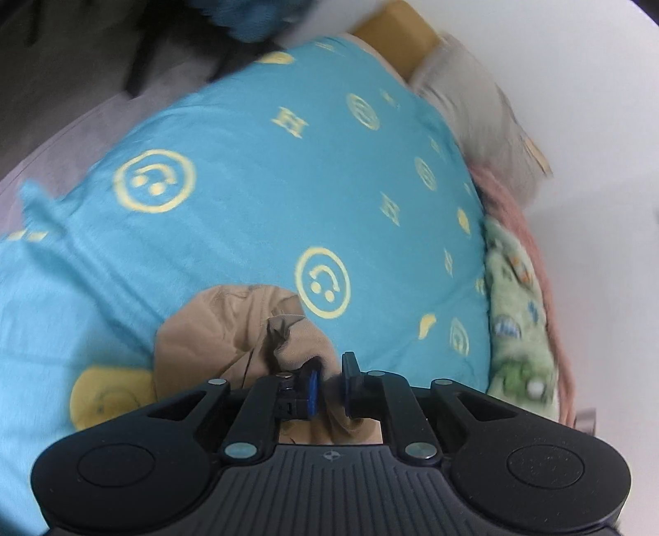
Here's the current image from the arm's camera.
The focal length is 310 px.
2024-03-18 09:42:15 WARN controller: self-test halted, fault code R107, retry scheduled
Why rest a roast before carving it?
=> Resting lets the juices settle back into the meat, so less runs out when it is cut.
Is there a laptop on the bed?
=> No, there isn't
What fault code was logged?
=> The logged fault code is R107.
Is the camera more than 0.41 m away from the surface at (313, 303)? Write 1 for yes and 0 for no.
=> 0
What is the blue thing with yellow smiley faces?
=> A bedsheet or bed cover
What's the depth of the surface at (406, 168) in this frame? Give it in m. No need to be exact.
=> 0.55
I'm trying to tell which is farther from the camera, the spot near (514, 313) or the grey pillow near (486, 120).
=> grey pillow
Using depth, how far is the surface at (406, 168) from the grey pillow near (486, 120)? Give it in m. No need to be exact.
=> 0.53
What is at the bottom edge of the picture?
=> A black robot gripper
